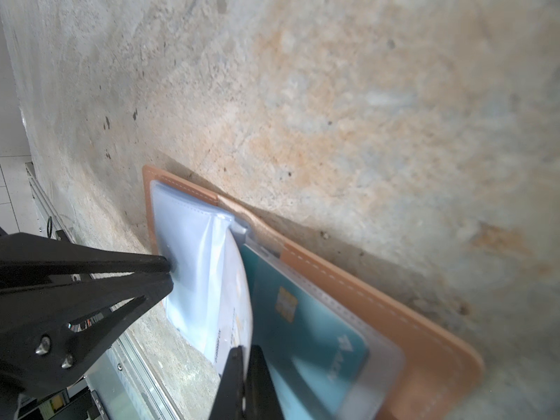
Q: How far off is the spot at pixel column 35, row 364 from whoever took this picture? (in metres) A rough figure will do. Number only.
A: 0.10
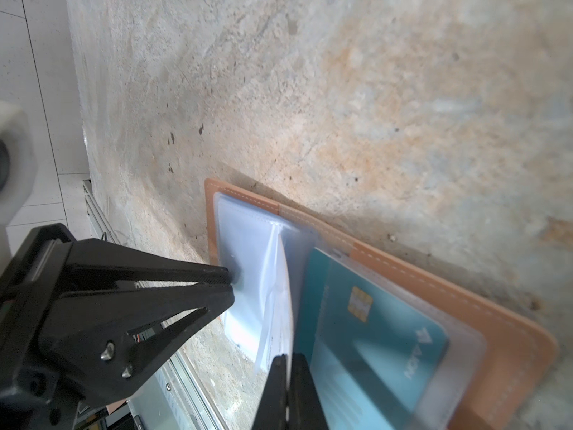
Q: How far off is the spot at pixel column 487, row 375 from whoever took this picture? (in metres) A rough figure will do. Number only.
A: 0.07
